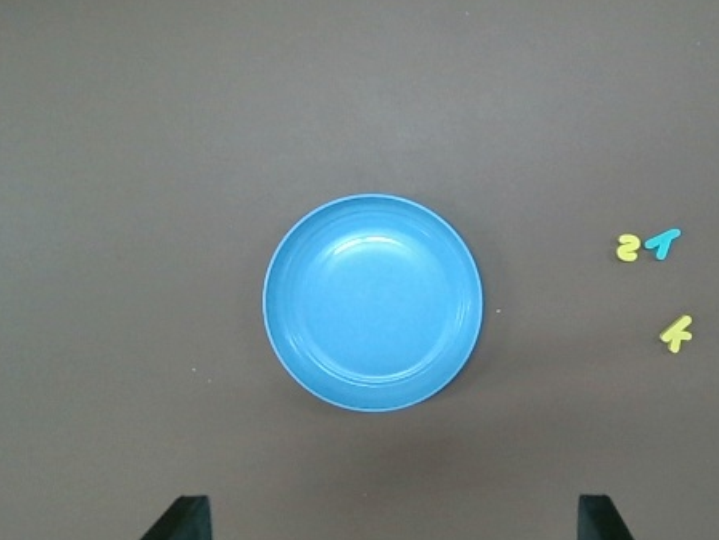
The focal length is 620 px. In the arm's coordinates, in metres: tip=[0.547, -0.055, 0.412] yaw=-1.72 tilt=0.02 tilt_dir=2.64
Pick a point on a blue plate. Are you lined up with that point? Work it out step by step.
Blue plate: at (372, 287)
Going straight down, the gripper lands at: (428, 293)
Gap right in the picture ≈ -0.052 m
Gap up in the picture ≈ 0.006 m
Picture right, in the arm's axes = (cos(yaw), sin(yaw)) = (cos(-1.72), sin(-1.72)) = (-0.149, -0.989)
Picture up, in the arm's axes = (-sin(yaw), cos(yaw)) = (0.989, -0.149)
Move = gap right × picture right + gap up × picture up = -0.052 × (-0.149, -0.989) + 0.006 × (0.989, -0.149) = (0.014, 0.051) m
Target = tip + move = (0.547, -0.055) + (0.014, 0.051) = (0.561, -0.004) m
Distance to move = √(0.014² + 0.051²) = 0.053 m
Lined up (within 0.02 m)? 0.053 ≥ 0.02, so no
